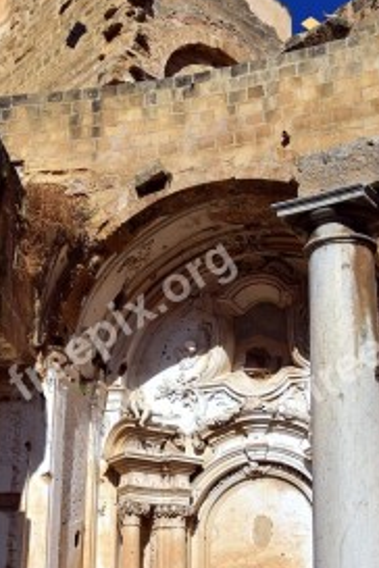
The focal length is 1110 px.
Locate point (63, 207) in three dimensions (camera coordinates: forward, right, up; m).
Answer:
(12.23, -1.38, 0.83)

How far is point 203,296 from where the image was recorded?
13553 millimetres

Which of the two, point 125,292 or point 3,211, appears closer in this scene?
point 3,211

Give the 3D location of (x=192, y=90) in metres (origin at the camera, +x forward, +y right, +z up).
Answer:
(12.60, 0.03, 2.14)

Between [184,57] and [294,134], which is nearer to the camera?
[294,134]

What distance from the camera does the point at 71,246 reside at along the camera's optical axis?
39.8 feet

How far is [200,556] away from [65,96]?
5506 mm

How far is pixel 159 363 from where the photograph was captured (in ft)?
44.1

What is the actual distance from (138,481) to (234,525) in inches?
47.9

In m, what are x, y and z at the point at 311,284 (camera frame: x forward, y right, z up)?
(8.56, 0.93, 0.00)

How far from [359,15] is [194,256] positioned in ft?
22.9

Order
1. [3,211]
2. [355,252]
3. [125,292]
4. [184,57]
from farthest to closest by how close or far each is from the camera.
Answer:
[184,57], [125,292], [3,211], [355,252]

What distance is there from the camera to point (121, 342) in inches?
522

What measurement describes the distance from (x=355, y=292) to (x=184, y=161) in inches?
176

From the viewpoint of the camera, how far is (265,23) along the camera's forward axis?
80.5 feet

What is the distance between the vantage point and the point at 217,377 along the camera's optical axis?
13209mm

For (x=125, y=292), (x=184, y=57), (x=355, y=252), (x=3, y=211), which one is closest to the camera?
(x=355, y=252)

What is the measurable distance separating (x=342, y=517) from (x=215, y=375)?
575 centimetres

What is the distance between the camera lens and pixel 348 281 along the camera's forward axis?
8.29 metres

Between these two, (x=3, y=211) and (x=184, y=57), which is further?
(x=184, y=57)

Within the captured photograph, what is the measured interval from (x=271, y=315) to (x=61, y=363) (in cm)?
282

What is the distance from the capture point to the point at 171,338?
532 inches

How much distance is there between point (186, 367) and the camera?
13341mm
